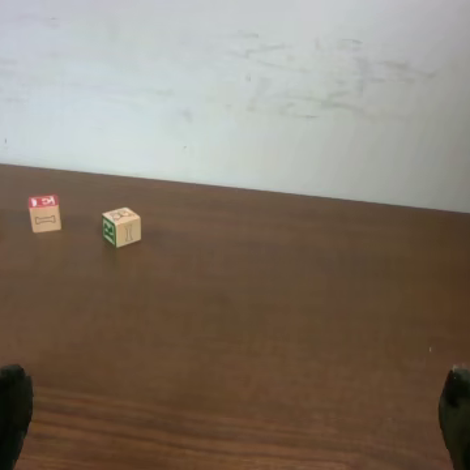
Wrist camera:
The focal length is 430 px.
Is the 9 cm opening of the gripper too small for the Q-topped wooden cube at (120,221)? Return a boolean.
false
For the Q-topped wooden cube at (120,221) to end up horizontally centred in the image, which way sideways does it need to move?
right
